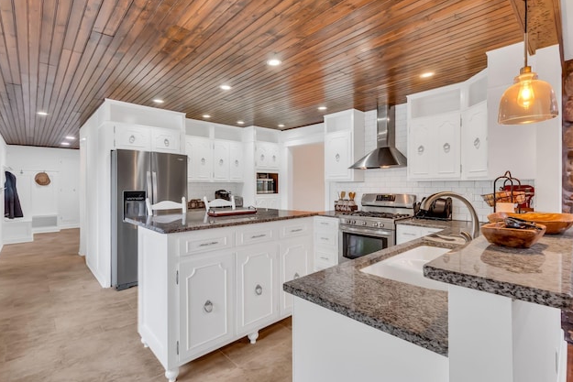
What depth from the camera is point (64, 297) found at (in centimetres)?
361

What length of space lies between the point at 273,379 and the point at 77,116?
16.8 feet

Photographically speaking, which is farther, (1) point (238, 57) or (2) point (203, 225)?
(1) point (238, 57)

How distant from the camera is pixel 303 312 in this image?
1.09 m

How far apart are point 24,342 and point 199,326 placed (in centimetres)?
171

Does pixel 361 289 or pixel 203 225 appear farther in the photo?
pixel 203 225

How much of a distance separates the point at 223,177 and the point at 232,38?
3370mm

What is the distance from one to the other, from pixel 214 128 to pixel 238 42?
3.14m

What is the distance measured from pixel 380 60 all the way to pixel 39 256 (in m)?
6.85

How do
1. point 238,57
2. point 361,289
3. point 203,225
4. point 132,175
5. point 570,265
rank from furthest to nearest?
point 132,175 > point 238,57 > point 203,225 > point 361,289 > point 570,265

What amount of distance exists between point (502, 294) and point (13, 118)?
6.88 m

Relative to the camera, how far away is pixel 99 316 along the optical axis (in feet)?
10.1

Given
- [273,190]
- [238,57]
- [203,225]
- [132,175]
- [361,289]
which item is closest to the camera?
[361,289]

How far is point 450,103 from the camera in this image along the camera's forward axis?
3.64 metres

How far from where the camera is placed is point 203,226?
7.05 feet

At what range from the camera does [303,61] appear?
271 centimetres

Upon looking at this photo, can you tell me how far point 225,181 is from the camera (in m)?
5.49

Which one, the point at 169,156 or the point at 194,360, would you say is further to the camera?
the point at 169,156

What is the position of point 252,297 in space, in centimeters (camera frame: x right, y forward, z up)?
(-29, 254, -93)

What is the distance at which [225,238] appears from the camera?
233 cm

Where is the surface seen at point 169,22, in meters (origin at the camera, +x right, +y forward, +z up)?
(-0.82, 2.05, 1.18)

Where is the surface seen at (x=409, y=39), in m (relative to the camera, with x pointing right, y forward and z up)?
(0.96, 2.27, 1.18)

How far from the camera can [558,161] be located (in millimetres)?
2179
